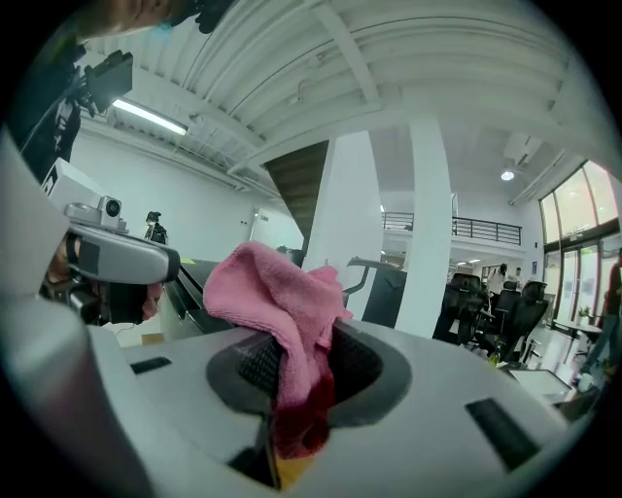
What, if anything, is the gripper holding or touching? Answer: The gripper is touching a pink cloth.
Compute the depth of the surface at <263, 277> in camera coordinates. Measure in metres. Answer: 0.10
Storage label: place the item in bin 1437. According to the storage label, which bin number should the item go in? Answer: The item should go in bin 1437.
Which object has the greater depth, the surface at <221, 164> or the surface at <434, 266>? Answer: surface at <221, 164>
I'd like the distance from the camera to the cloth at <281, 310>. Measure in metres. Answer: 0.09
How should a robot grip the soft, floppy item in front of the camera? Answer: Pinch a fold of it firmly and lift slowly so it doesn't slip or snag.
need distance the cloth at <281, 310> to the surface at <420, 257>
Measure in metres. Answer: 0.88
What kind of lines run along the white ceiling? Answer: Parallel ridges or beams
